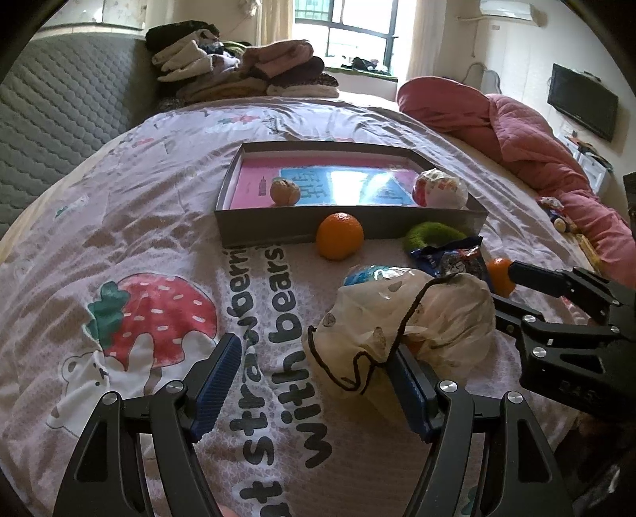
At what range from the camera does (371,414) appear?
123mm

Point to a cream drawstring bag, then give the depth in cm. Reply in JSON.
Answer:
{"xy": [398, 317], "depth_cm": 10.8}

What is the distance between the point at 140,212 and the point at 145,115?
105.7 centimetres

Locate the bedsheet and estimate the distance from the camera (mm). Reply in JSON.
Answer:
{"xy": [158, 247], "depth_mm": 209}

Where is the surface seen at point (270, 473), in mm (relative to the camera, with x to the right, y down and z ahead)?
(-23, 106, 96)

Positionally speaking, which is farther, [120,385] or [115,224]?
[115,224]

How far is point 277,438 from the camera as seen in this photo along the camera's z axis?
11.0 centimetres

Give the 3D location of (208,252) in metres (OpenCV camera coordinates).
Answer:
(-0.096, -0.019, 0.208)

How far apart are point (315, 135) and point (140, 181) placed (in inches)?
14.46

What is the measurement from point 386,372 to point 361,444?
0.05 metres

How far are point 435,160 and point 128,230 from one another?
1.877 feet

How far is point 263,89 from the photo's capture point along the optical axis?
1001 mm

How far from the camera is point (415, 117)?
2.500ft

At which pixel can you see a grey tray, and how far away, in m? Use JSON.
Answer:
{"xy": [277, 233], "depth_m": 0.216}

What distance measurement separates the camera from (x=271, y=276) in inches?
7.40

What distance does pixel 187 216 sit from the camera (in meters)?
0.24

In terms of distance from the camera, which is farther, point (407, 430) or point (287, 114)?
point (287, 114)

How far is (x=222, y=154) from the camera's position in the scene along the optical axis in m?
0.37

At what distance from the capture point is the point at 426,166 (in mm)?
356

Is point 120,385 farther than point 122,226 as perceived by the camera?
No

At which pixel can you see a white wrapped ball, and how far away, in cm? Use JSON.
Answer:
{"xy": [439, 188], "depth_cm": 23.4}

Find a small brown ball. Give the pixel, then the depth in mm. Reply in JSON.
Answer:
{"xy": [284, 191], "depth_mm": 239}
